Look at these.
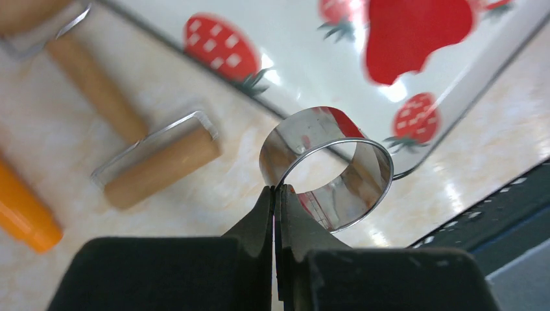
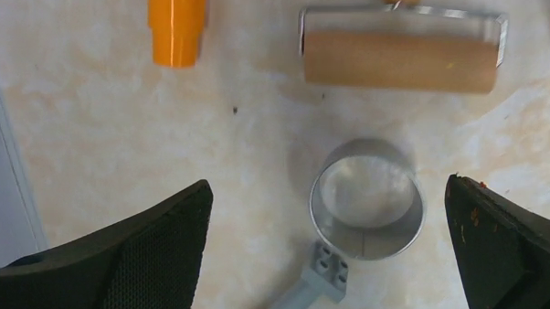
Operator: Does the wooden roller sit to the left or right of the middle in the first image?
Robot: left
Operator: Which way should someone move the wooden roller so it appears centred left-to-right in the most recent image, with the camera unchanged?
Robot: left
